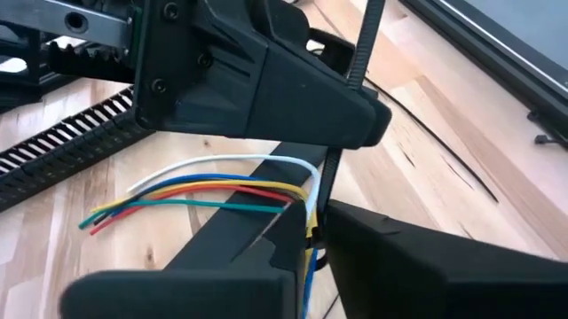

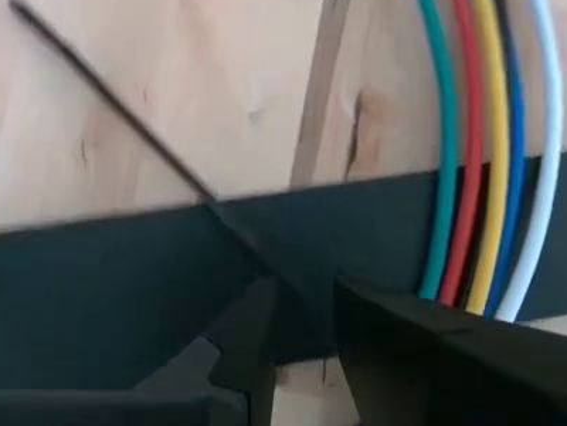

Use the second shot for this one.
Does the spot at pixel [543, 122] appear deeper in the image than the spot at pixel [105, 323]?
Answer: yes
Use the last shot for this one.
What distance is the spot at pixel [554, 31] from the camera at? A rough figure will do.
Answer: 6 inches
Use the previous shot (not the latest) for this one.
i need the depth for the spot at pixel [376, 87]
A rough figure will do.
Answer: 13 inches
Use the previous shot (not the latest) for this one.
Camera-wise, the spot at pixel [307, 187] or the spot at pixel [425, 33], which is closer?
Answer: the spot at pixel [307, 187]
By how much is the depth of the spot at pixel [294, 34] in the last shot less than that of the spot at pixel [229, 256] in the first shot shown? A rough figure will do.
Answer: 5 inches
